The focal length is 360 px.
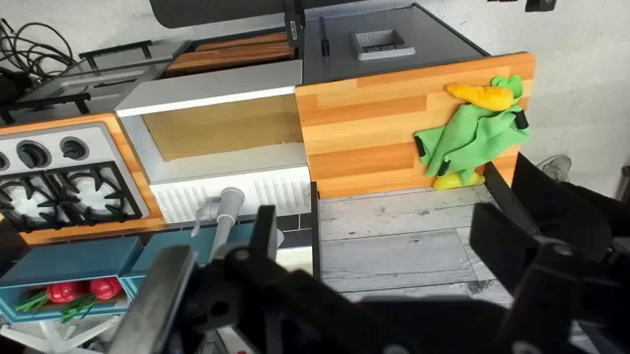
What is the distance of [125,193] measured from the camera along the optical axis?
2.331 ft

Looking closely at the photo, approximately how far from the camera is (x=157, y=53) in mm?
974

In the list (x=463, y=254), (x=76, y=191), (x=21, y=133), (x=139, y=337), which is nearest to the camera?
(x=139, y=337)

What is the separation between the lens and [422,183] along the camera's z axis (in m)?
0.702

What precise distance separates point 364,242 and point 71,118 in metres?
0.559

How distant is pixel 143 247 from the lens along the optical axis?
2.394 feet

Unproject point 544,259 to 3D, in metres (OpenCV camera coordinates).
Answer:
(0.070, 0.025, 0.110)

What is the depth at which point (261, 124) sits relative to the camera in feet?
2.472

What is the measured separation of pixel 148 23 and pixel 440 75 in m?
0.904

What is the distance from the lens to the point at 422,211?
2.146 feet

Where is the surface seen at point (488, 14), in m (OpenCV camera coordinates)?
(0.494, -0.465, 1.031)

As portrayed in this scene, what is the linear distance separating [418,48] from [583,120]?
2.905 ft

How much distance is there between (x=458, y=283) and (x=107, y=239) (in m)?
0.694

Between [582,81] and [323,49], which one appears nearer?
[323,49]

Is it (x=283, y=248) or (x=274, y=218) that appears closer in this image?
(x=274, y=218)

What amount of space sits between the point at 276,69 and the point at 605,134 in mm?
1196

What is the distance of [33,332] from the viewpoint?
0.726m

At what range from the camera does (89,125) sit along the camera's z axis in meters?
0.636

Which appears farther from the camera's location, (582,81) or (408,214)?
(582,81)

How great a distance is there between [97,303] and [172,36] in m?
0.777

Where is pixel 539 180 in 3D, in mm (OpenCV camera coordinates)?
(547, 6, 884)

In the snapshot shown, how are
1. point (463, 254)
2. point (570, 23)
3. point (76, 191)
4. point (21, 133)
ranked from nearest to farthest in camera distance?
point (463, 254) → point (21, 133) → point (76, 191) → point (570, 23)

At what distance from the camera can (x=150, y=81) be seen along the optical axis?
0.757m
